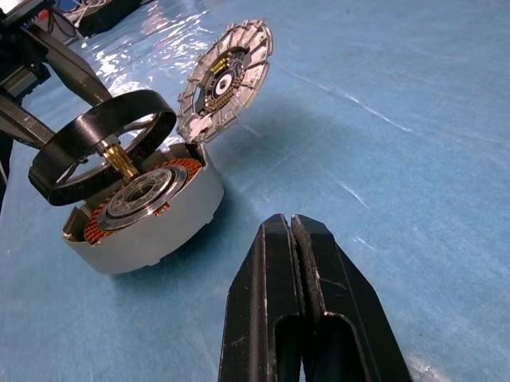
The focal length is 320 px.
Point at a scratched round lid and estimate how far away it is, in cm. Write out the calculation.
Position in the image: (225, 81)
Edge pixels: (178, 131), (270, 31)
Apparent span = sqrt((270 - 178)^2 + (131 - 31)^2) = 136 px
Actual span: about 8.8 cm
Depth = focal length * actual span / apparent span = 320 * 8.8 / 136 = 20.7 cm
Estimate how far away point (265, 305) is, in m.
0.061
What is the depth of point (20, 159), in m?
0.414
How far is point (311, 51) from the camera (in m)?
0.323
